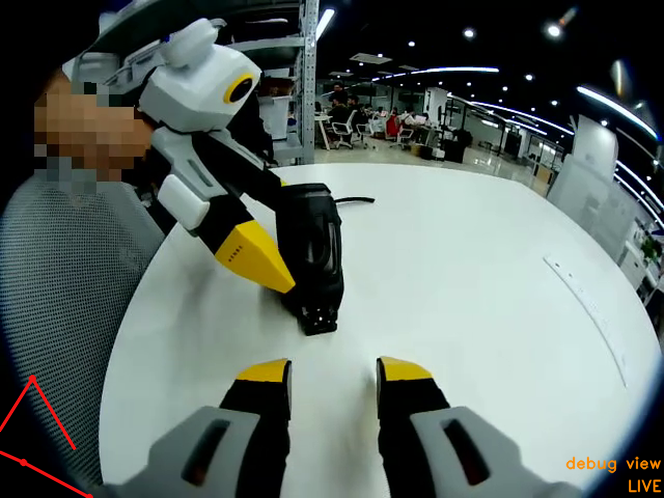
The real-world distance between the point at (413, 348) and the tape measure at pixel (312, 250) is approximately 10.3 centimeters.
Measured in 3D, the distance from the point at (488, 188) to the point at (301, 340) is 62.3 centimeters.
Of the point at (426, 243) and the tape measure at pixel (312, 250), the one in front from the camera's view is the tape measure at pixel (312, 250).
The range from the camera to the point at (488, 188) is 49.2 centimeters.
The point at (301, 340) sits 15.2 centimeters from the camera.
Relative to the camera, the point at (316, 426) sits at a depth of 10.2 centimeters.
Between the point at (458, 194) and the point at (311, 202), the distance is 40.0 centimeters.
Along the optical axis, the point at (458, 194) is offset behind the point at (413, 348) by 26.4 centimeters.
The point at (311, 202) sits 14.5 centimeters from the camera.
